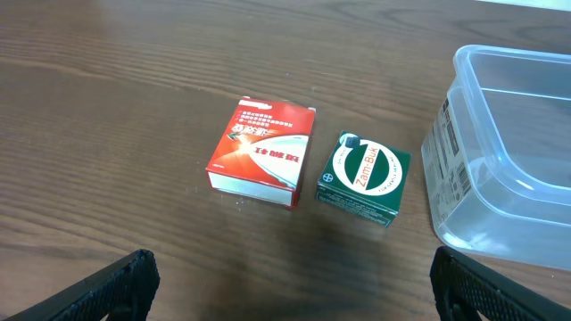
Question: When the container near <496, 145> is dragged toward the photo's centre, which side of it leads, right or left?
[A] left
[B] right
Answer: A

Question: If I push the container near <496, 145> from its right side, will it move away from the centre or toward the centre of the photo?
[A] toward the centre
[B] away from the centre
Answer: A

